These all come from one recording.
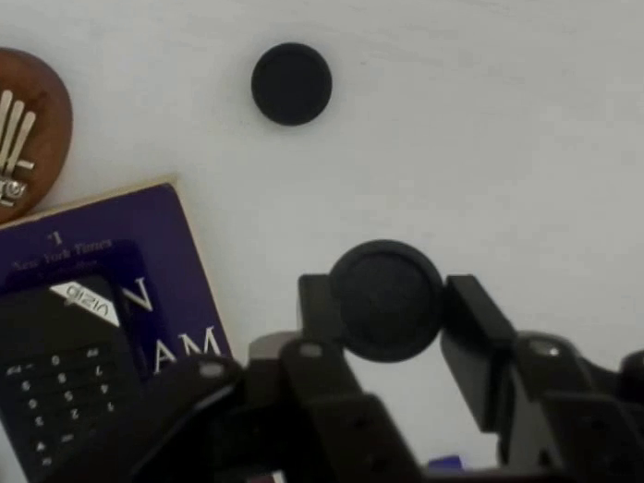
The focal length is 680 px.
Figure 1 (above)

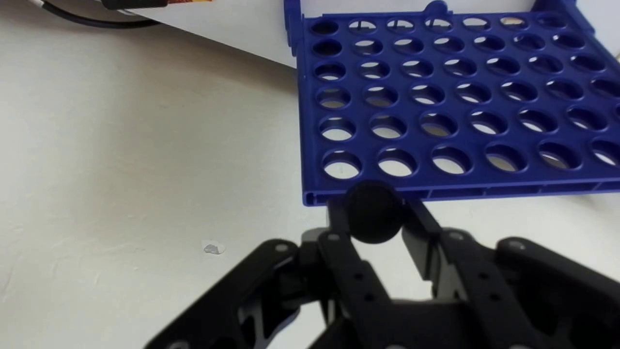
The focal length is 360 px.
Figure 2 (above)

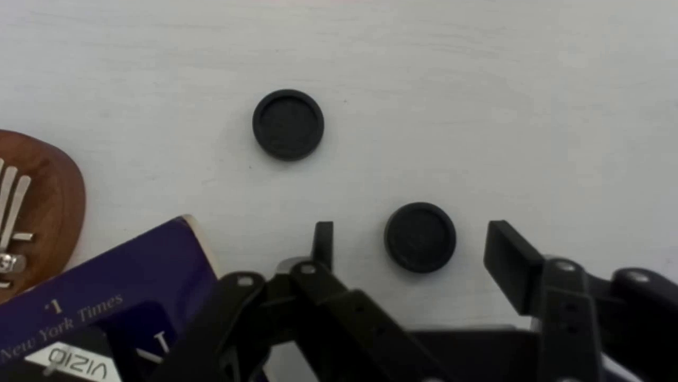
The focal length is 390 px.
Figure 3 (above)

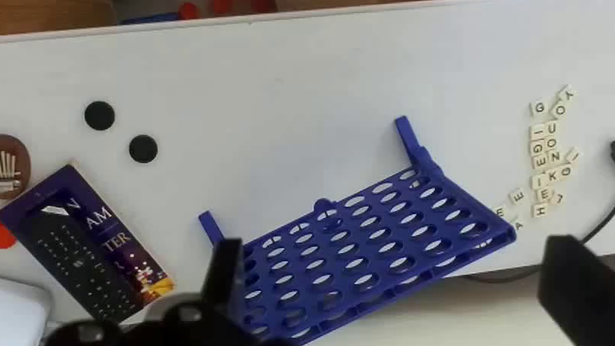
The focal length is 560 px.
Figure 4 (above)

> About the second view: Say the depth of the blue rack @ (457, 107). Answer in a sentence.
It's roughly 24 cm from the lens.
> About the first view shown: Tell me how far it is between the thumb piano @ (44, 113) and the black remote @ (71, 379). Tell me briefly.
About 10 cm.
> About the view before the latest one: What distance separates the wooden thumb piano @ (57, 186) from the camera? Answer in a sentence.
I'd say 15 cm.
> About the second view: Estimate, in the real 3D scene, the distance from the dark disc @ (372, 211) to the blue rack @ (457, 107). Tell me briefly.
Straight line: 12 cm.
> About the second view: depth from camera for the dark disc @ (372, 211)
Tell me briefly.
17 cm.
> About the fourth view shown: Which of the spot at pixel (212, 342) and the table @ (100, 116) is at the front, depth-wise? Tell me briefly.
The spot at pixel (212, 342), it seems.
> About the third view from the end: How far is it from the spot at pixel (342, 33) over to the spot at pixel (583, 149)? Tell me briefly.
Roughly 19 cm in a straight line.
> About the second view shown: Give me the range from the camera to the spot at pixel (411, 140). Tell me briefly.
Somewhere near 23 cm.
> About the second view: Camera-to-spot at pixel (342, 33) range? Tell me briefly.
Looks like 29 cm.
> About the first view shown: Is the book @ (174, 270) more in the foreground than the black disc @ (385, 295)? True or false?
false
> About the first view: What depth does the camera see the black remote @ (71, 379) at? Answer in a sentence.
The black remote @ (71, 379) sits about 24 cm away.
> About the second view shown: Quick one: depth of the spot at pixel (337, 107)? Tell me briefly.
24 cm from the camera.
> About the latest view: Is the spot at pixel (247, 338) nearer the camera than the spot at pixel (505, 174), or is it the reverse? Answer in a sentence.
Pretty sure it's the spot at pixel (247, 338).
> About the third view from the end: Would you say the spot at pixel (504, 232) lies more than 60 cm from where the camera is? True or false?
false
